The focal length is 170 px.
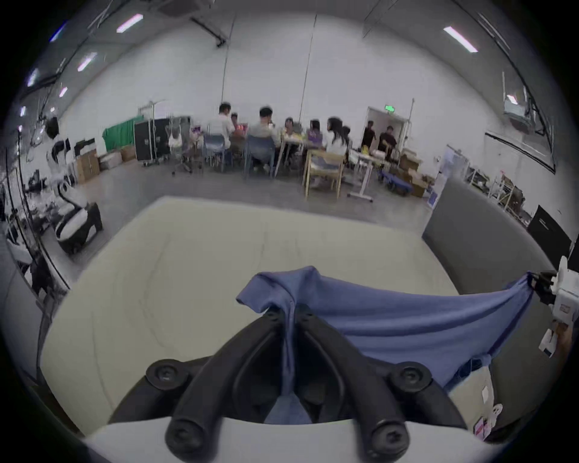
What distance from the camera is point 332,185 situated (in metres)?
2.922

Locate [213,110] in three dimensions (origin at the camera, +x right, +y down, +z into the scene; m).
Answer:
(-2.440, -3.947, 4.262)

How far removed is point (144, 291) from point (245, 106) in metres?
5.625

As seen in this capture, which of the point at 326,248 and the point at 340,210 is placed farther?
the point at 340,210

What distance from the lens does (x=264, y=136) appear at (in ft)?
7.632

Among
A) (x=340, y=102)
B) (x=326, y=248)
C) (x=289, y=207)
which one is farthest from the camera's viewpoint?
(x=340, y=102)

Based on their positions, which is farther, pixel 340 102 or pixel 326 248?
pixel 340 102

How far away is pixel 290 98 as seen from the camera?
4067mm

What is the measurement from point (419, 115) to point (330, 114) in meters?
3.252

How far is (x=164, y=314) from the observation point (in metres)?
0.419

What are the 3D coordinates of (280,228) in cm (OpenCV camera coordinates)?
(-5.0, -1.9, 89.5)

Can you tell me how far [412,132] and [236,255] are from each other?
21.664ft

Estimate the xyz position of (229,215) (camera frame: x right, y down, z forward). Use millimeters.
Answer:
(-340, -95, 937)

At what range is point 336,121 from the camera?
2035mm

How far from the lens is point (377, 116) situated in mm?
4235

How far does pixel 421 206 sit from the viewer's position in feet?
11.188

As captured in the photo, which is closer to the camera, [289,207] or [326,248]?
[326,248]

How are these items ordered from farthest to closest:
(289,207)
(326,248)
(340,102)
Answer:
1. (340,102)
2. (289,207)
3. (326,248)

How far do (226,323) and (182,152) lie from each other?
337.1 centimetres

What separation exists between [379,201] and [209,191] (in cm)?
295.7

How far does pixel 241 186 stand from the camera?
259.2 centimetres

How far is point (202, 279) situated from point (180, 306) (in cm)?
13.6

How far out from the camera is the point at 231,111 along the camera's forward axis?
14.178 ft
